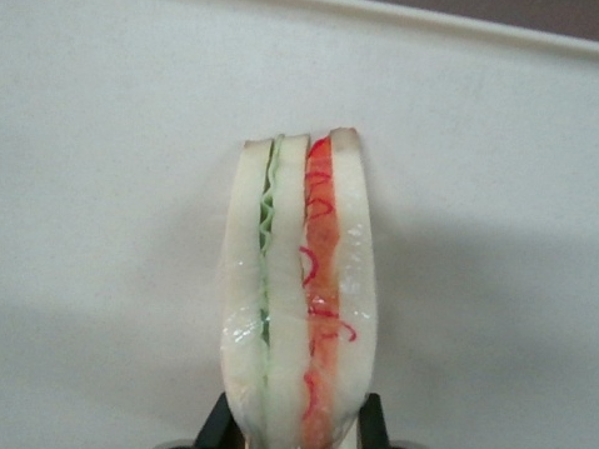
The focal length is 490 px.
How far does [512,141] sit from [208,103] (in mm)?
124

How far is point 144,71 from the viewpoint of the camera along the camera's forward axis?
0.666 feet

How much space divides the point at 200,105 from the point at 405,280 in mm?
112

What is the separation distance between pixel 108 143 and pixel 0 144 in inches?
1.77

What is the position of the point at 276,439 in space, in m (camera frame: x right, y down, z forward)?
(-0.006, 0.059, 0.130)

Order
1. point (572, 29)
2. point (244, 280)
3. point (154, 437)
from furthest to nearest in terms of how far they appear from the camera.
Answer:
point (154, 437)
point (572, 29)
point (244, 280)

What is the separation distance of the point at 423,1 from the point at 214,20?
3.20 inches

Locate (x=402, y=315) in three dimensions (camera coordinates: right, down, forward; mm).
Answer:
(46, 41, 212)

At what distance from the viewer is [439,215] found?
0.202 m

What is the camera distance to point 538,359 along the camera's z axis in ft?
0.687

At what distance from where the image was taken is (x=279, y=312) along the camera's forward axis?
140 millimetres

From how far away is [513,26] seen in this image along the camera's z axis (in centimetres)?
18.9

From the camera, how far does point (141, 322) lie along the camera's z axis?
22.2cm

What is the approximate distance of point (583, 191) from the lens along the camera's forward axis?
19.5 centimetres

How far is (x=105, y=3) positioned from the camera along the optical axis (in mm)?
200

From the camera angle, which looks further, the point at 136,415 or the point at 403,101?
the point at 136,415

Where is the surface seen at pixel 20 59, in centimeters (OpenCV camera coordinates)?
(-11.0, -6.5, 20.6)

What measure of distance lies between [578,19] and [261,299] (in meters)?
0.163

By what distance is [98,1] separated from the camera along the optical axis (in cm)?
20.0

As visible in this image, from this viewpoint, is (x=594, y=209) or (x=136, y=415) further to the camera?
(x=136, y=415)

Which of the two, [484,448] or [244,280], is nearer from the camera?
[244,280]

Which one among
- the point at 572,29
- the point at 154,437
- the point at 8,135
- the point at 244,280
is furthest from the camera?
the point at 154,437

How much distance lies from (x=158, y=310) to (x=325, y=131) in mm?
108
